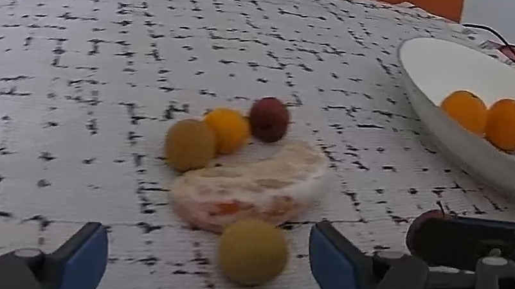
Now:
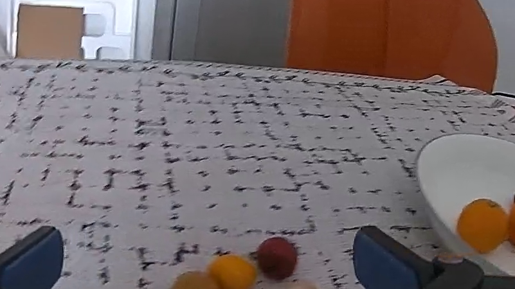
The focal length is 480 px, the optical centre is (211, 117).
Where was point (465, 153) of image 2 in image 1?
[441, 56]
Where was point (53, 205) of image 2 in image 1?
[37, 65]
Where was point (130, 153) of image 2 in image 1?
[114, 28]
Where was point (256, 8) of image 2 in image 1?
out of view
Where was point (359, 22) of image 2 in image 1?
out of view
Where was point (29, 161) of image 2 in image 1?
[11, 30]
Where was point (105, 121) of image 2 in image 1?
[87, 2]
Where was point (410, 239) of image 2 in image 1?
[392, 123]
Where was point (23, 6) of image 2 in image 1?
out of view
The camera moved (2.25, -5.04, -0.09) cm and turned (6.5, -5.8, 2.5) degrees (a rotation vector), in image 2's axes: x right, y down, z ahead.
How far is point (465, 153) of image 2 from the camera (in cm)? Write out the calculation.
In image 1: (441, 56)
Lens distortion: too large to triangulate
Estimated depth ≈ 36.0 cm
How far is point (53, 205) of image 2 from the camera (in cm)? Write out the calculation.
In image 1: (37, 65)
Lens distortion: too large to triangulate
Estimated depth ≈ 28.4 cm
